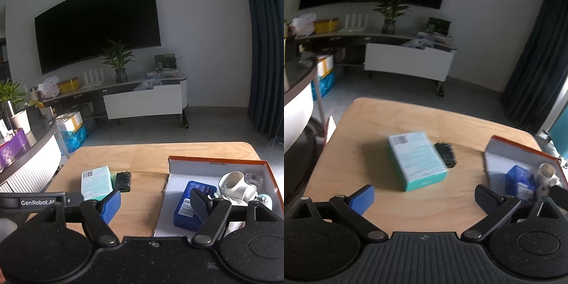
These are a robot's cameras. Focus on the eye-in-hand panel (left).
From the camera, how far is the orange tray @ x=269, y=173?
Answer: 25.0 cm.
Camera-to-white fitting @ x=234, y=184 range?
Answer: 24.7 cm.
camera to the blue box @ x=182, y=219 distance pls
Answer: 23.1 cm.
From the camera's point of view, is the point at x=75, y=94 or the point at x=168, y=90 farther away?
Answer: The point at x=75, y=94.
